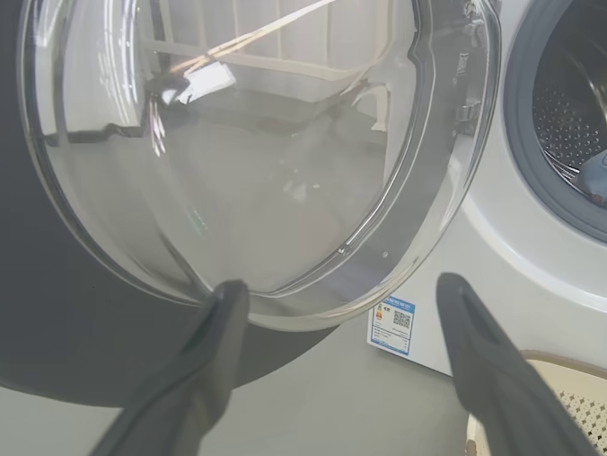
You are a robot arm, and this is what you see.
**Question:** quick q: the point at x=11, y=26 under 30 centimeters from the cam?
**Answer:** yes

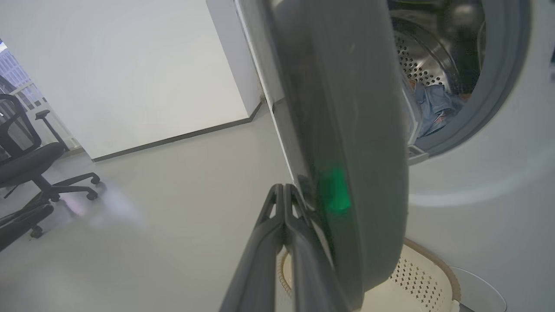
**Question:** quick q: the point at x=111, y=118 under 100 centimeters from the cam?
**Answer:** no

